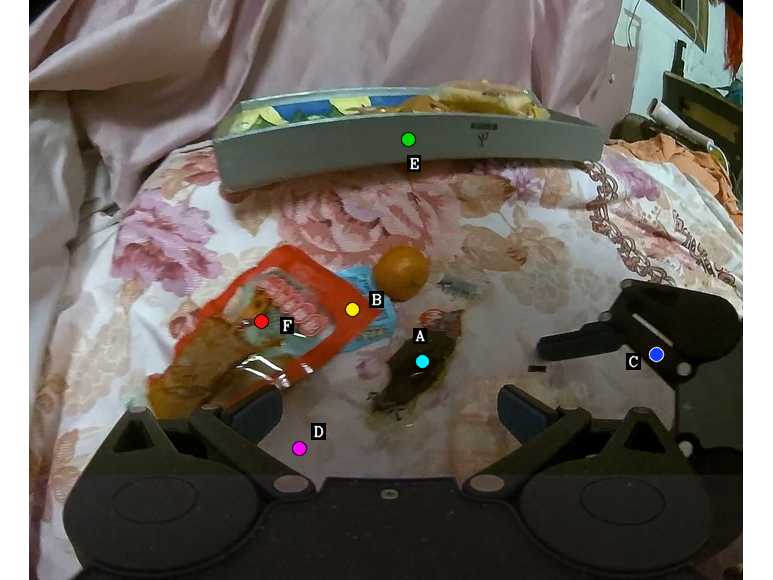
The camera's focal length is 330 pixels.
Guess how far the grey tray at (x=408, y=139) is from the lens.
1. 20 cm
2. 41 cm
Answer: 1
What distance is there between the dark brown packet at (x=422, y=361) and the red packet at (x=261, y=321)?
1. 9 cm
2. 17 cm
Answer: 1
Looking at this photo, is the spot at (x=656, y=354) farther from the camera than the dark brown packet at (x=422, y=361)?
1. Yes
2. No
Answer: 2
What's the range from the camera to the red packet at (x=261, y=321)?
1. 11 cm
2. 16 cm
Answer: 2
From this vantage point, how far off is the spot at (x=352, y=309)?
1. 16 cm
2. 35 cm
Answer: 1
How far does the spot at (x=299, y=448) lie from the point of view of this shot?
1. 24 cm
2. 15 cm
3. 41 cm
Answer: 2
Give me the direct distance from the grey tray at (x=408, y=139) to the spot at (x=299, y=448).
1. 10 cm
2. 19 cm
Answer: 2
